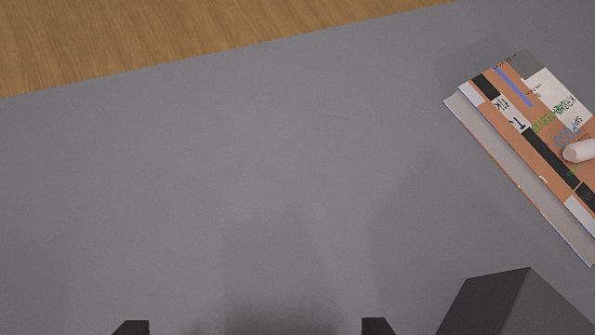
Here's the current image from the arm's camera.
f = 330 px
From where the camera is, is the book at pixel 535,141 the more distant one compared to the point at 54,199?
Yep.
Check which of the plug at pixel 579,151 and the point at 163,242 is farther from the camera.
Between the point at 163,242 and the plug at pixel 579,151, the one that lies farther from the camera is the plug at pixel 579,151.
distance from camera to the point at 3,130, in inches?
From where the picture was taken, the point at 3,130 is about 8.2 inches away.
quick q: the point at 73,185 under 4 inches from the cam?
Nope.
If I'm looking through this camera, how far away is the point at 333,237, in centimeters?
The distance from the camera to the point at 333,237 is 23.4 centimeters.
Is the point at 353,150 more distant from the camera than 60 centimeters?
Nope.
